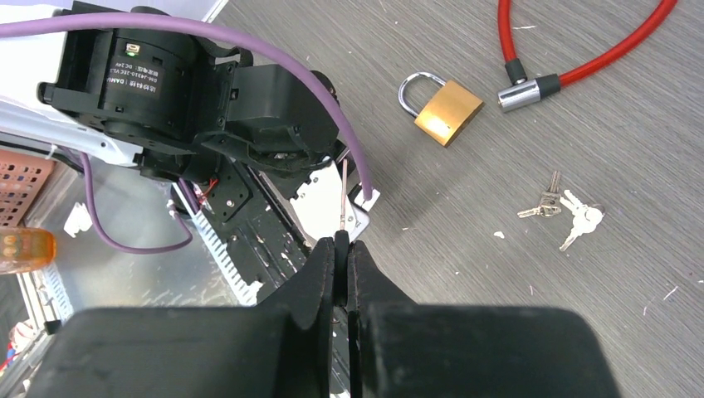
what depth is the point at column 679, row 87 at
34.3 cm
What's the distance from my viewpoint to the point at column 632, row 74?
36.1 cm
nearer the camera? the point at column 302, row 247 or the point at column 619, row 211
the point at column 619, row 211
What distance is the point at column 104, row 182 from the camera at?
70.1 cm
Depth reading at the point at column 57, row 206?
75.2 cm
